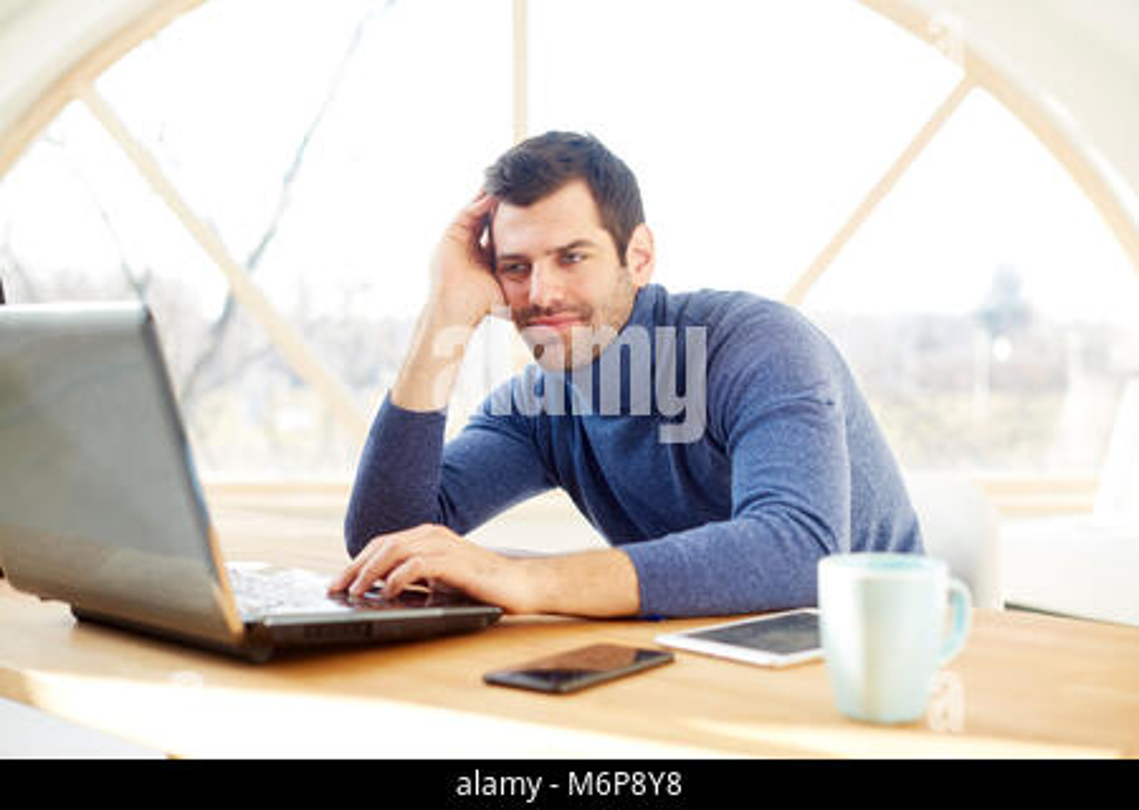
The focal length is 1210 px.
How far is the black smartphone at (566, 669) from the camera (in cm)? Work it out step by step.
Edge pixels: (482, 678), (673, 655)
True size parallel to the image plane: about 14.2 cm
Size in the image = sqrt((673 - 482)^2 + (678 - 655)^2) = 192 px
Distance from the camera = focal length * true size / size in the image = 1210 * 14.2 / 192 = 89.5 cm
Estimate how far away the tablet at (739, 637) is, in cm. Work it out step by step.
Edge pixels: (657, 643), (819, 617)
True size parallel to the image plane: about 13.6 cm
Size in the image = sqrt((819 - 657)^2 + (643 - 617)^2) = 164 px
Distance from the camera = focal length * true size / size in the image = 1210 * 13.6 / 164 = 100.3 cm
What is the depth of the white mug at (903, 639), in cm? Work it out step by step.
Edge pixels: (894, 553), (894, 724)
True size parallel to the image plane: about 10.9 cm
Size in the image = 724 - 553 = 171 px
Distance from the camera = focal length * true size / size in the image = 1210 * 10.9 / 171 = 77.1 cm
